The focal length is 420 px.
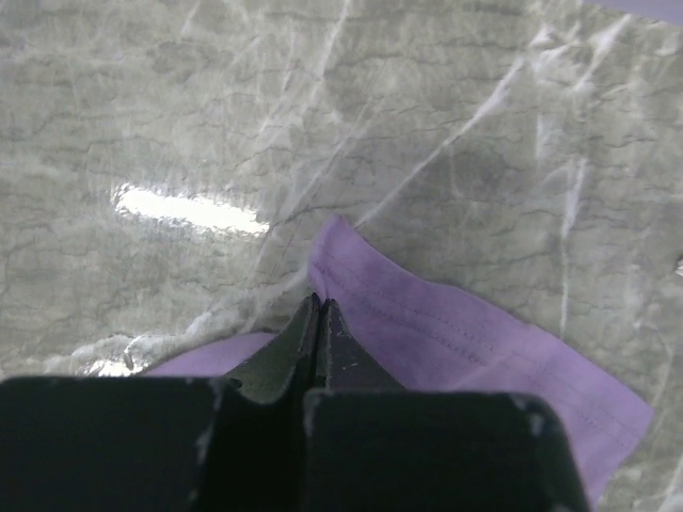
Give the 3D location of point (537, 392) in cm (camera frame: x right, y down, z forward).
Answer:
(8.2, 5.5, 17.2)

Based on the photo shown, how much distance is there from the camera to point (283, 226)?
0.508ft

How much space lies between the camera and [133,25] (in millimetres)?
142

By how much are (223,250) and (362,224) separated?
52 mm

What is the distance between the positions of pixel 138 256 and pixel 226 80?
71 millimetres

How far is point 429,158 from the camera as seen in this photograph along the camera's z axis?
15.7 centimetres

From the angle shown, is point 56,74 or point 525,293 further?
point 525,293

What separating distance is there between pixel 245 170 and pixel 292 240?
0.03 m

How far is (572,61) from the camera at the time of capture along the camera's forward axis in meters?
0.16

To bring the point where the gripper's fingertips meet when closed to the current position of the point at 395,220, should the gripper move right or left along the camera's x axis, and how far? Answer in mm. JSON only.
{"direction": "right", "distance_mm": 27}

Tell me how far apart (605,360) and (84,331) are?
0.21 meters

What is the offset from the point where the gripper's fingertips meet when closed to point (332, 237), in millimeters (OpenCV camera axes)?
(3, -26, 7)

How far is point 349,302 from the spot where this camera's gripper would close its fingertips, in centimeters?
1.5

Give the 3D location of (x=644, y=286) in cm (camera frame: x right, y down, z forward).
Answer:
(12.7, 1.2, 17.3)

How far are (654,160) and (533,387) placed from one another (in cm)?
10.5

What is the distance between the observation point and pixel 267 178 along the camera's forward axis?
152mm

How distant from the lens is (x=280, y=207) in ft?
0.50

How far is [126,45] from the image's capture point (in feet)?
0.47

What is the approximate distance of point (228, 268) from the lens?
0.15 metres

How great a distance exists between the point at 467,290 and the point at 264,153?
0.309ft

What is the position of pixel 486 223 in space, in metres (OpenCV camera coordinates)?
(0.057, -0.014, 0.163)

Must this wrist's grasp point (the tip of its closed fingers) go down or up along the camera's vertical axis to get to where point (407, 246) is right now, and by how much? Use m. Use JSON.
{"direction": "up", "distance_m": 0.022}

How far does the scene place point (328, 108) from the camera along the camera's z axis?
0.15 meters

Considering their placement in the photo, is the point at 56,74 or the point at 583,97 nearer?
the point at 56,74
